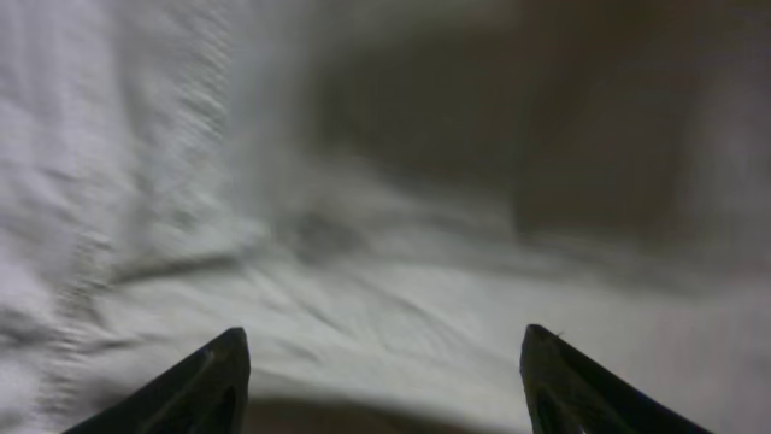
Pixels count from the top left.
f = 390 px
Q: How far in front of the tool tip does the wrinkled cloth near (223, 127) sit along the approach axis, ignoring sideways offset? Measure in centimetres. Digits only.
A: 6.1
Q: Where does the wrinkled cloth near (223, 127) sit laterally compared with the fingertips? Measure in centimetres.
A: left by 5.4
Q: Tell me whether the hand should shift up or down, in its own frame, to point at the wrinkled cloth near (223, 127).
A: up
